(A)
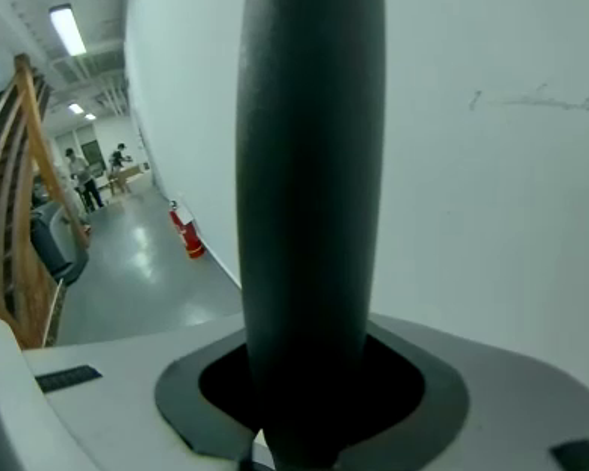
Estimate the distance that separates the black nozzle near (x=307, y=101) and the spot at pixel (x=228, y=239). I get 0.94 meters.
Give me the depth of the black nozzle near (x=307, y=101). Depth: 0.04 meters.
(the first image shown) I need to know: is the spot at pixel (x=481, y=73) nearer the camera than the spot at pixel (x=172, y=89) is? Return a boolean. True
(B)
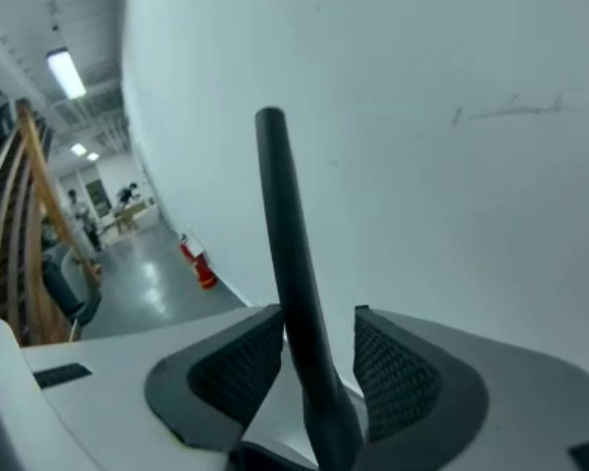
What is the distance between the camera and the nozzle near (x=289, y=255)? Its depth is about 0.12 meters.
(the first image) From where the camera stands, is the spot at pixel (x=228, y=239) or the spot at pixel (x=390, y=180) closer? The spot at pixel (x=390, y=180) is nearer.
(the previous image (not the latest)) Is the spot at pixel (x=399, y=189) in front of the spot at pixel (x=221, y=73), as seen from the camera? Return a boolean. True
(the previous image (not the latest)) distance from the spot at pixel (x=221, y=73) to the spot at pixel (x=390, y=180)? It comes to 0.41 meters.
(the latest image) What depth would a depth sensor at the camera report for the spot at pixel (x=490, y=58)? Close to 0.10 meters.
